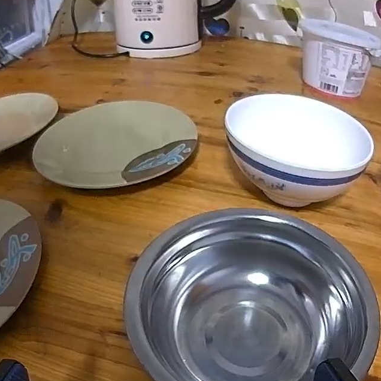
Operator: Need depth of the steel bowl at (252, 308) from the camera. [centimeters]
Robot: 20.6
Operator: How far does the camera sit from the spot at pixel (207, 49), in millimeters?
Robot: 611
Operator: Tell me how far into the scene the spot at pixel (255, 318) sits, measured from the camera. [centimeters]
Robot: 20.2
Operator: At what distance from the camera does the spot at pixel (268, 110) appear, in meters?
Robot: 0.293
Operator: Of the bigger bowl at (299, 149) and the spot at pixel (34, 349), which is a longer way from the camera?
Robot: bigger bowl at (299, 149)
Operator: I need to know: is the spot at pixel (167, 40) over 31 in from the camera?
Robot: nope
